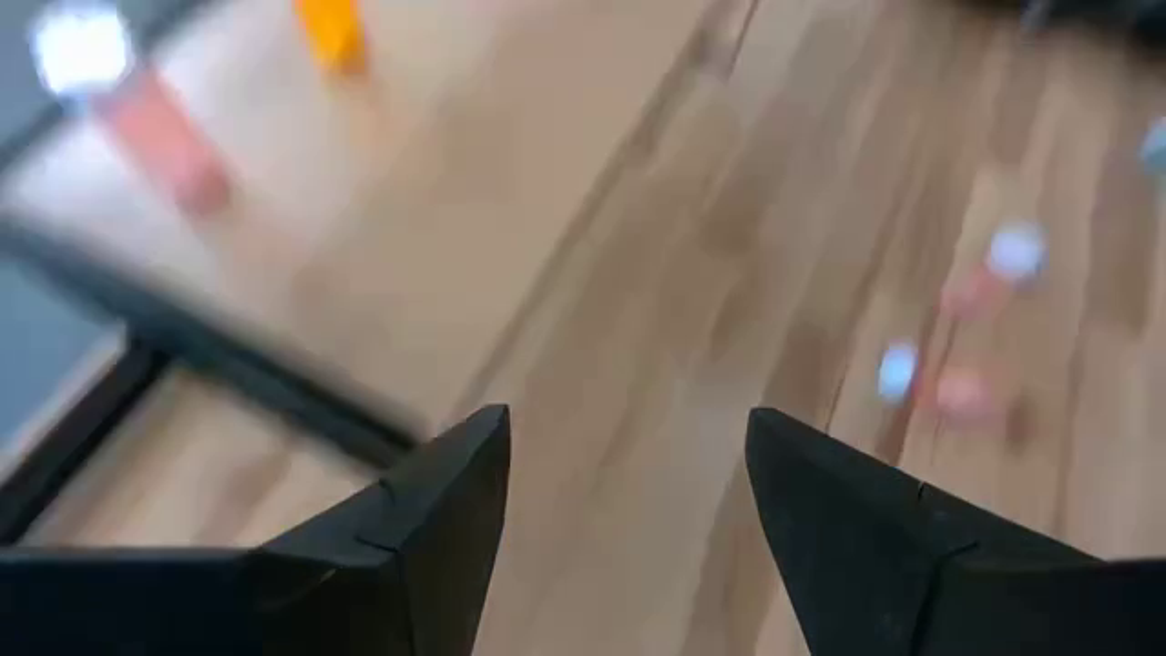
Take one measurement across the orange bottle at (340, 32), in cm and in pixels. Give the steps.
True span ≈ 2.2 cm
Edge pixels: (308, 39), (361, 28)
Span in pixels = √((361 − 308)² + (39 − 28)²) = 54 px
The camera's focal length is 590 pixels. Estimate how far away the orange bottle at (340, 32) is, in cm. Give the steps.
Depth = focal length × true span ÷ span in pixels = 590 × 2.2 ÷ 54 = 24.0 cm
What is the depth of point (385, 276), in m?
0.219
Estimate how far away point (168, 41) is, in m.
0.258
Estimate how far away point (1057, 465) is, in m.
0.357
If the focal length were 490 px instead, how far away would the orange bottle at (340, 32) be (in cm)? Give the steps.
Depth = focal length × true span ÷ span in pixels = 490 × 2.2 ÷ 54 = 20.0 cm
